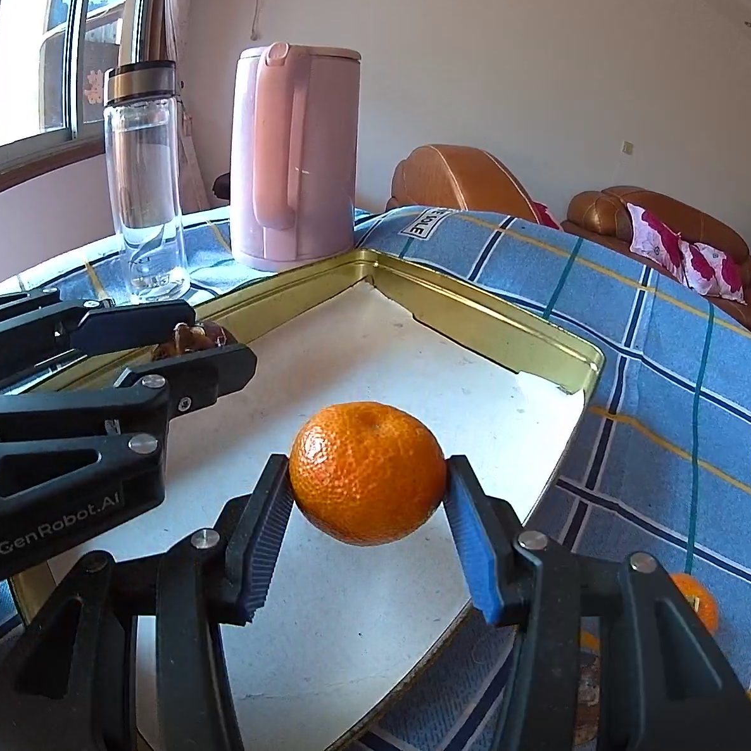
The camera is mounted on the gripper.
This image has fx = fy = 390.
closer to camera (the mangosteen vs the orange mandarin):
The orange mandarin
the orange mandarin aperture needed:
4.6 centimeters
